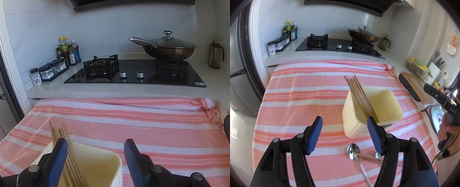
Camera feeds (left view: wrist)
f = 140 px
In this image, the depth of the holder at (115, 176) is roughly 0.200 m.
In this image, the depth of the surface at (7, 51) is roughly 0.603 m.
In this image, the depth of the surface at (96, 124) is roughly 0.512 m.
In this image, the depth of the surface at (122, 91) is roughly 0.618 m.
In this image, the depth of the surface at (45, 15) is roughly 0.889 m.
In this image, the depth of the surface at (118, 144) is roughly 0.418 m.
